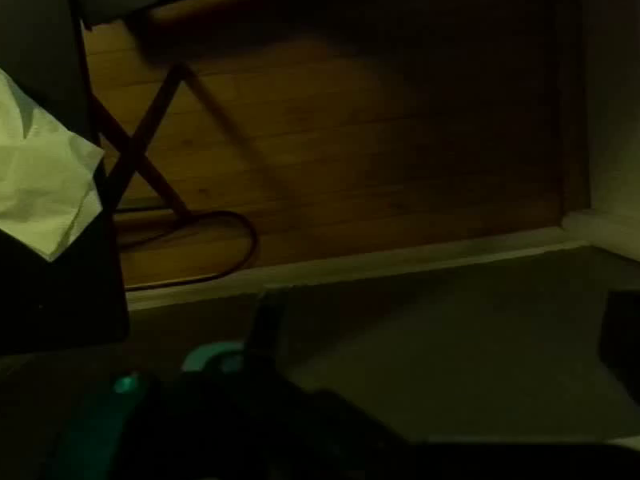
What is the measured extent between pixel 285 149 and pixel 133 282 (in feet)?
1.339

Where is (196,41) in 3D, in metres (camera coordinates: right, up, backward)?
(-0.232, 0.376, -1.119)

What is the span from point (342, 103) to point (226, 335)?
0.527 m

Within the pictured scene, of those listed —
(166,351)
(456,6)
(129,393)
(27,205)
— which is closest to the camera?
(129,393)

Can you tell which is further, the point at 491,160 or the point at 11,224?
the point at 491,160

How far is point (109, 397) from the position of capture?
10.5 cm

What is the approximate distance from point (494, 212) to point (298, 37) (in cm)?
51.8

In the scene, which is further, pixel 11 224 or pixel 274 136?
pixel 274 136

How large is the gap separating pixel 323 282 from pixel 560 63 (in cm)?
62.5

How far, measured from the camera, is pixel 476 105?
3.755 feet

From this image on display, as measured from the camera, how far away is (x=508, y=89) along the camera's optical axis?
114.1 centimetres

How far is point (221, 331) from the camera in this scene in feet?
2.851

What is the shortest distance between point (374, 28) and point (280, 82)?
20.5 cm

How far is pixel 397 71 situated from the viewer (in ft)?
3.699

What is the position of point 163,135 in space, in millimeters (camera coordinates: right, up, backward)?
(-304, 203, -1150)

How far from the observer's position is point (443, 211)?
3.880 ft

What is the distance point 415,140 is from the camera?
115.3 cm

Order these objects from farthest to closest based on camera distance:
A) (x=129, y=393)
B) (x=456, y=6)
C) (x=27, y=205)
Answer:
1. (x=456, y=6)
2. (x=27, y=205)
3. (x=129, y=393)

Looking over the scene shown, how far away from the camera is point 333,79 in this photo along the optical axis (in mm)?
1129

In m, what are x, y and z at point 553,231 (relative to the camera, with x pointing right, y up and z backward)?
(0.478, 0.018, -1.193)

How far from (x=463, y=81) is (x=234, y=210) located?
0.514m

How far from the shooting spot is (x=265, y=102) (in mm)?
1138

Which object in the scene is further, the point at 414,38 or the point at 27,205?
the point at 414,38
